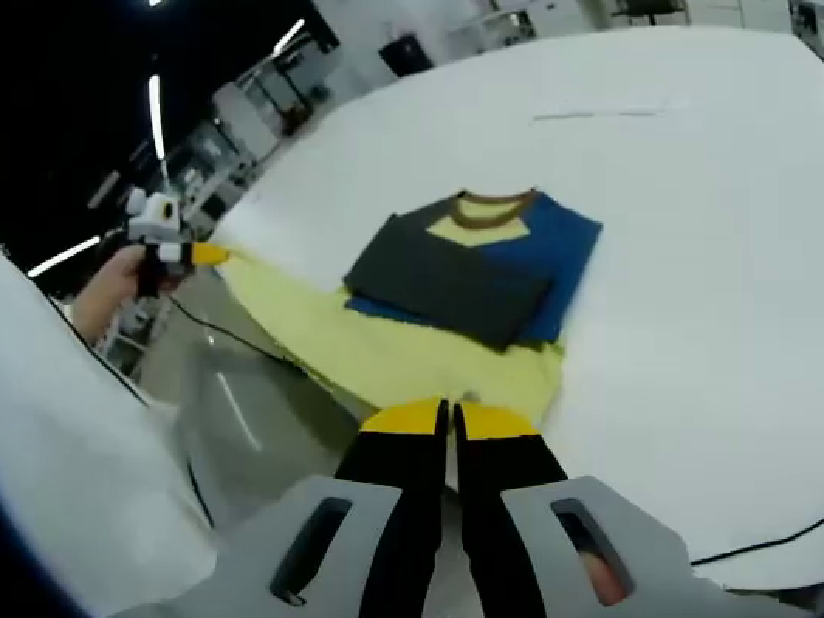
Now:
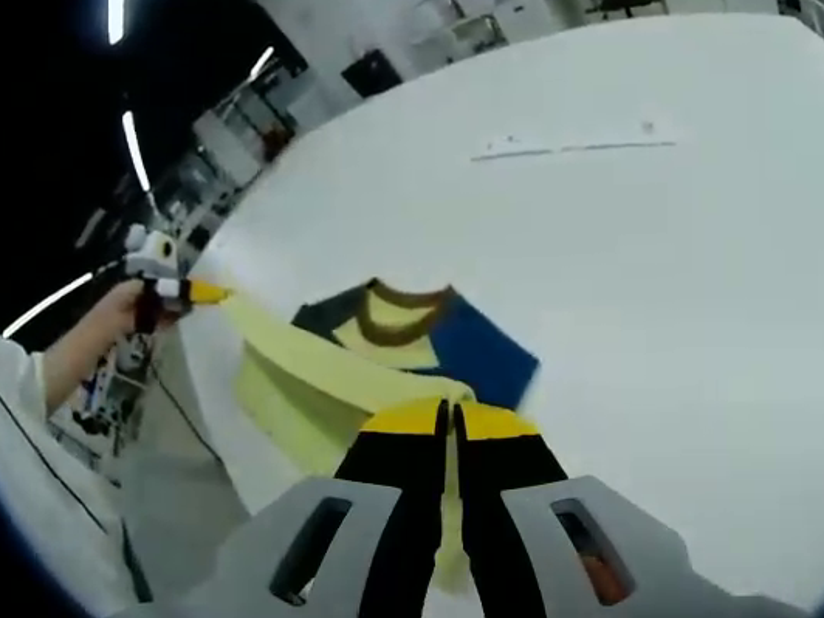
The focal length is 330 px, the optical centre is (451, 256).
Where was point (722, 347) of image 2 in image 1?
[718, 218]
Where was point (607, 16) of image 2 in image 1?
[632, 21]
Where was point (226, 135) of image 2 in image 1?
[247, 108]
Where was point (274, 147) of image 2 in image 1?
[293, 125]
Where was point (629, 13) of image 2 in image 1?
[653, 20]
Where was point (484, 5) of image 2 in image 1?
[518, 0]
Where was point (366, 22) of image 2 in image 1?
[402, 6]
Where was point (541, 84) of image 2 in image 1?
[582, 71]
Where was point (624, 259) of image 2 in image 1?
[652, 174]
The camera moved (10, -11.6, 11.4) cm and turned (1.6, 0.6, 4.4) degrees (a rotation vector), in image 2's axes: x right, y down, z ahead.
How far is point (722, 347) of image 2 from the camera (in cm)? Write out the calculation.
Match in image 1: (718, 218)
Lens distortion: too large to triangulate
Depth by eye ≈ 15.8 cm
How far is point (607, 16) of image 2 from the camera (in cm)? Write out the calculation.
Match in image 1: (632, 21)
Lens distortion: too large to triangulate
Depth by eye ≈ 217.9 cm
